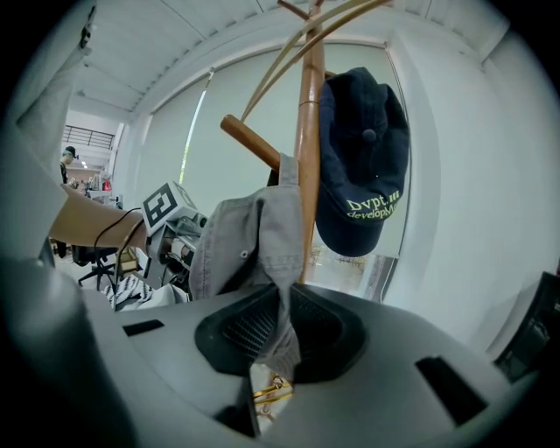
Need the farther of the surface at 366,143 and the surface at 345,235 from the camera. Tell me briefly. Answer: The surface at 345,235 is the more distant one.
what's the real distance the surface at 377,170 to the surface at 342,232
Use metres. Tell me briefly. Answer: About 0.098 metres, straight-line.
Is the surface at 377,170 less than 0.24 metres away from where the picture was taken? Answer: yes
Work out how far the surface at 342,232 is from the camera's viewpoint. Use metres. Tell me briefly. Answer: Around 0.179 metres.
How far back from the lens is the surface at 322,177? Use metres. Tell me briefly. Answer: I'd say 0.139 metres.
Estimate the distance that separates the surface at 366,143 and the surface at 322,177. Use metres. Tell me briefly. Answer: Approximately 0.071 metres.
Depth reading at the surface at 329,175? Use metres. Tell me briefly. Answer: Approximately 0.136 metres.
What is the depth value of the surface at 392,170? Use metres. Tell me briefly. Answer: Close to 0.140 metres.
